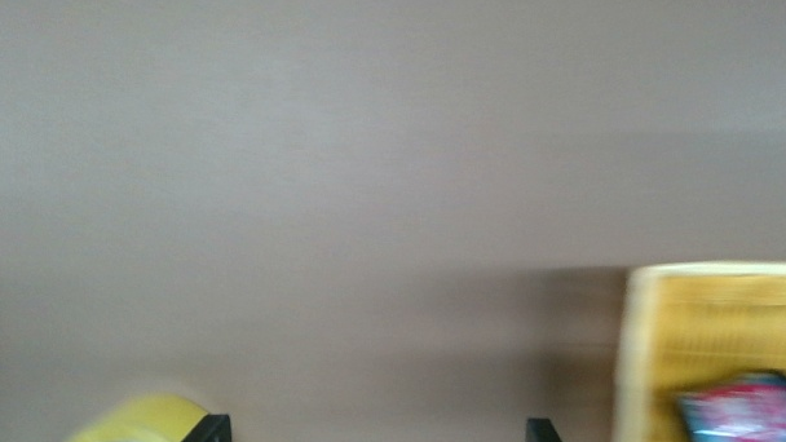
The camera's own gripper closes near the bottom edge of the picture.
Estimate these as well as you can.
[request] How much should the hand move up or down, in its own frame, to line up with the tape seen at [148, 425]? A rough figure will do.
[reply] Down: 4 in.
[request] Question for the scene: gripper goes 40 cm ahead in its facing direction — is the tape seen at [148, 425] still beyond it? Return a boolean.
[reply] False
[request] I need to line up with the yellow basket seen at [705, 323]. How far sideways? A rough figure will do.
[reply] Right: 9 in.
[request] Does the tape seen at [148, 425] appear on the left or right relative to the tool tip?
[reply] Left.
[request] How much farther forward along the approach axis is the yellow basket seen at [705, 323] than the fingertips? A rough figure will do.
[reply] Approximately 7 in.
